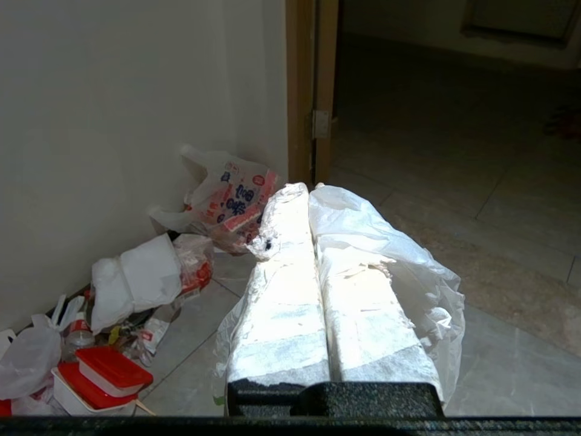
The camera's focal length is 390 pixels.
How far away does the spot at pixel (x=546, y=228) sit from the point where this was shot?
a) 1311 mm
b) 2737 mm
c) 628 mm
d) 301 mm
a)
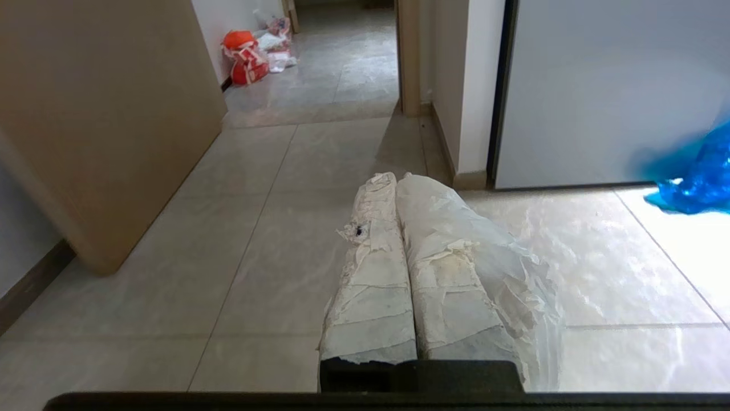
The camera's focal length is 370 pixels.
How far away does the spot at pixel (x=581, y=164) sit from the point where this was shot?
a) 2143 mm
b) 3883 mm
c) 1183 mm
c)
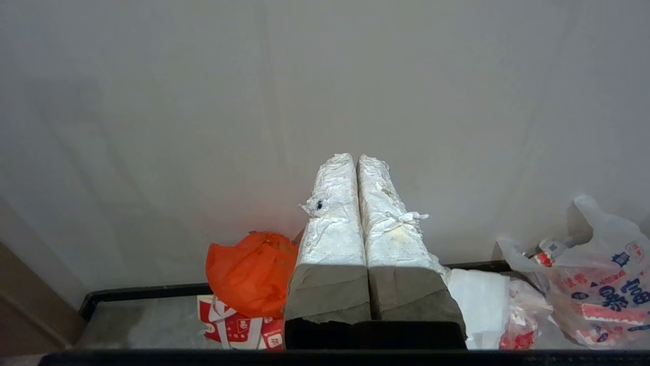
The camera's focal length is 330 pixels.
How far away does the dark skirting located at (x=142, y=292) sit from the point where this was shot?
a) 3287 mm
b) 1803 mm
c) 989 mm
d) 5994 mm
c)
